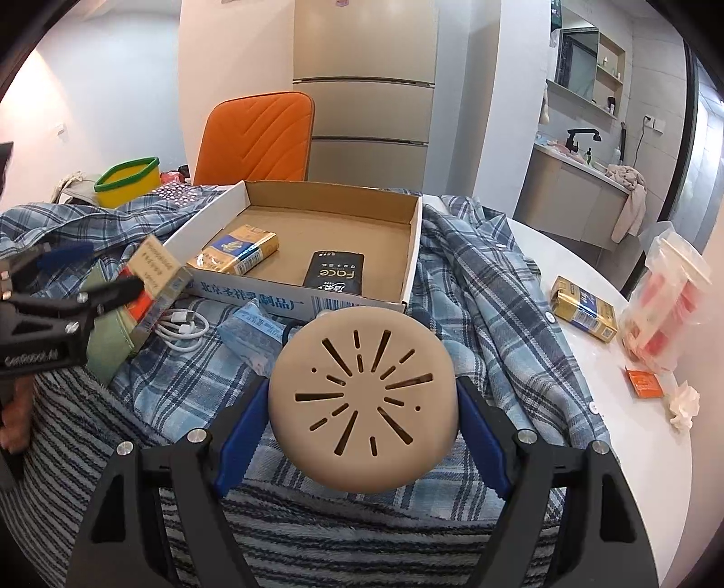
Prompt: What's the depth of the striped towel at (317, 534) in this frame?
a) 1.8 cm
b) 8.0 cm
c) 16.7 cm
d) 3.8 cm
Response: b

Prompt: In this picture, how far from the camera is the orange chair at (258, 136)?
a) 47.5 cm
b) 24.0 cm
Response: a

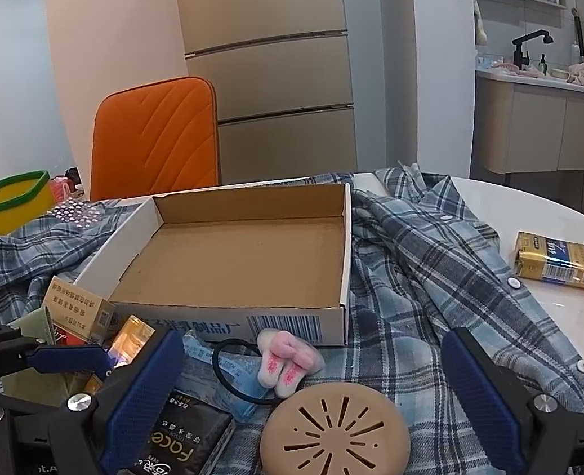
Prompt: What's the depth of the plaid shirt at (426, 260) in this frame?
a) 26.9 cm
b) 59.1 cm
Response: a

Prompt: In this picture, how far from the camera is the spot at (110, 64)?
a) 56.7 cm
b) 36.2 cm
c) 138.5 cm
d) 88.6 cm
Response: c

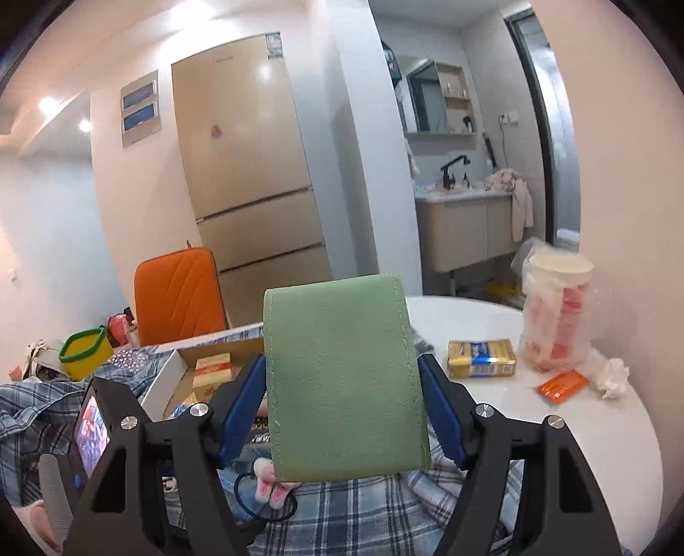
Prompt: What's the depth of the bare white table at (492, 325) in this frame?
a) 78.7 cm
b) 170.8 cm
c) 36.3 cm
d) 370.6 cm
Response: c

Prompt: In this picture, how far from the camera is the spot at (475, 212)?
a) 129.4 cm
b) 60.4 cm
Response: a

